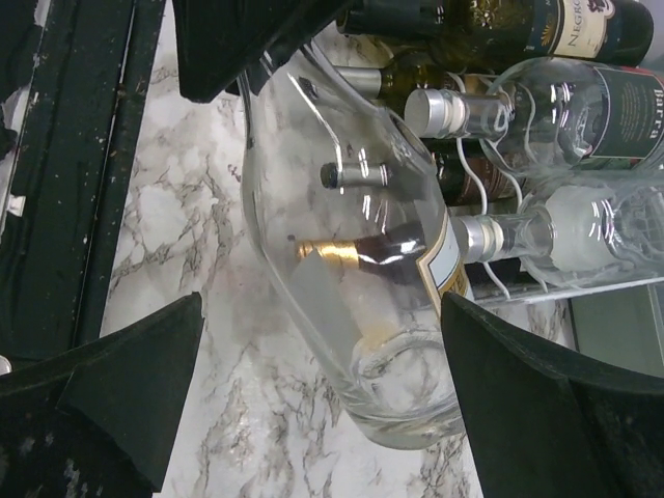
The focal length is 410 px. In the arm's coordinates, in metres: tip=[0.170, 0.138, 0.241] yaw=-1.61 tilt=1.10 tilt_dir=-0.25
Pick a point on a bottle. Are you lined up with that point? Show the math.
Bottle: at (353, 301)
Where the gripper would land if lowered straight down: (290, 310)
Error right in the image ≈ 0.021 m
Error up in the image ≈ 0.004 m
Image right, in the arm's axes = (cos(yaw), sin(yaw)) = (cos(-1.61), sin(-1.61)) = (-0.039, -0.999)
Image up, in the arm's axes = (-sin(yaw), cos(yaw)) = (0.999, -0.039)
Move = error right × image right + error up × image up = 0.021 × (-0.039, -0.999) + 0.004 × (0.999, -0.039) = (0.003, -0.021) m
New position = tip + move = (0.170, 0.138) + (0.003, -0.021) = (0.173, 0.117) m
Length of the move = √(0.003² + (-0.021)²) = 0.021 m
Lined up (within 0.02 m)? 0.021 ≥ 0.02, so no
